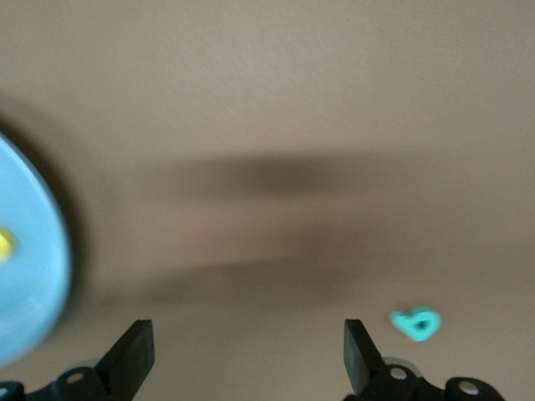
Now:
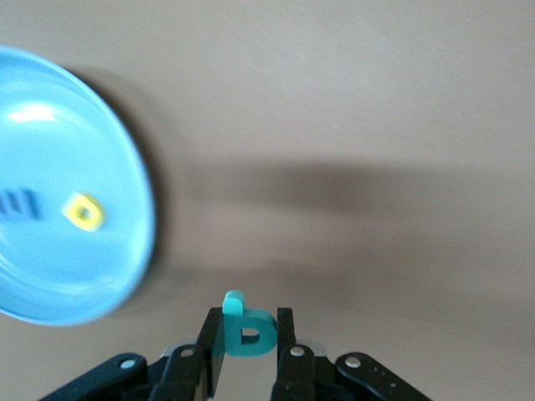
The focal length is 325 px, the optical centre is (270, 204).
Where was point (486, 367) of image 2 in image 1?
[414, 310]
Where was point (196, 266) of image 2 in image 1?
[125, 275]
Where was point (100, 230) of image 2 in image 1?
[12, 258]
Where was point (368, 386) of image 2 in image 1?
on the gripper
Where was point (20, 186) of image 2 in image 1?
out of view
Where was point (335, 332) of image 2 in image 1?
[276, 311]
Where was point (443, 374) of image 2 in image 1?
[380, 327]
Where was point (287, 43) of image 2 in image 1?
[169, 36]
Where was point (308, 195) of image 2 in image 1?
[222, 183]
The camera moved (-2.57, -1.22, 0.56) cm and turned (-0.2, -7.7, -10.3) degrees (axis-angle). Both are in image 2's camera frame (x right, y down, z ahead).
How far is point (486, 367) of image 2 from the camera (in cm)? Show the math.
In image 1: (414, 310)
Lens distortion: small
Without the rotation = (414, 310) rotated by (0.2, 7.7, 10.3) degrees = (446, 346)
Parallax in x = 446 - 486 = -40 px
Pixels from centre = 446 - 270 = 176 px
Depth = (focal length * move right - pixels from centre * move ahead) / parallax = (325 * (-2.57) - 176 * 0.56) / (-40) = (-835.25 - 98.56) / (-40) = -933.81 / (-40) = 23.3 cm
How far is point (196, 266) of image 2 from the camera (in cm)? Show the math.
In image 1: (125, 275)
Lens distortion: small
Without the rotation = (125, 275) rotated by (0.2, 7.7, 10.3) degrees = (165, 248)
Parallax in x = 165 - 196 = -31 px
Pixels from centre = 165 - 270 = -105 px
Depth = (focal length * move right - pixels from centre * move ahead) / parallax = (325 * (-2.57) - (-105) * 0.56) / (-31) = (-835.25 - (-58.8)) / (-31) = -776.45 / (-31) = 25.0 cm
